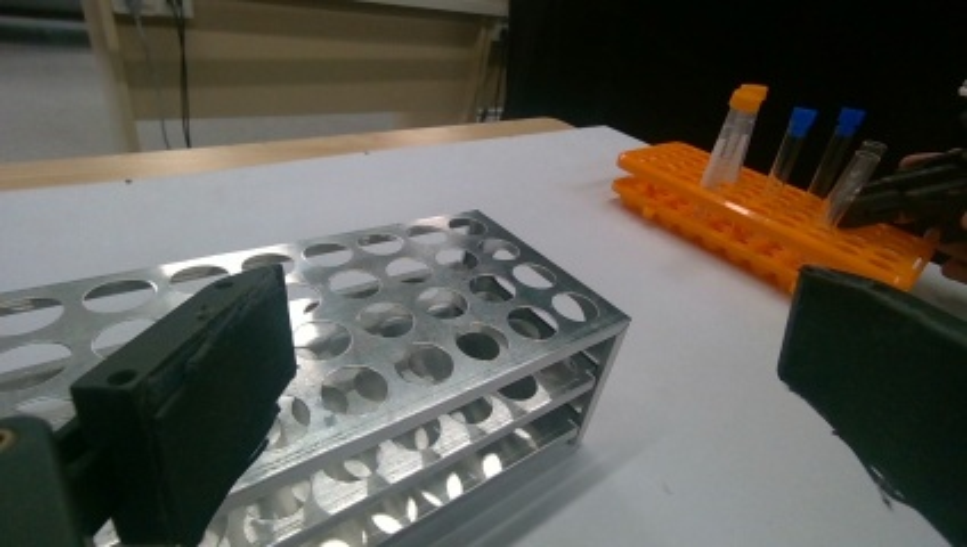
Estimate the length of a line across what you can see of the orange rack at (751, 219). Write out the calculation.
True span ≈ 23.5 cm
Opposite edges: (629, 176), (911, 286)
Apparent span = √((911 - 629)² + (286 - 176)²) = 303 px
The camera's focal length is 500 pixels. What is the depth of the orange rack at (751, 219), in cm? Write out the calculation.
Distance from the camera = focal length · true span / apparent span = 500 · 23.5 / 303 = 38.8 cm
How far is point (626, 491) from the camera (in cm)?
21.6
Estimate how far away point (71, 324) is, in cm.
14.6
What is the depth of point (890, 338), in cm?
7.3
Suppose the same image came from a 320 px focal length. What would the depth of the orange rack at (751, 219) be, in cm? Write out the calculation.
Distance from the camera = focal length · true span / apparent span = 320 · 23.5 / 303 = 24.8 cm
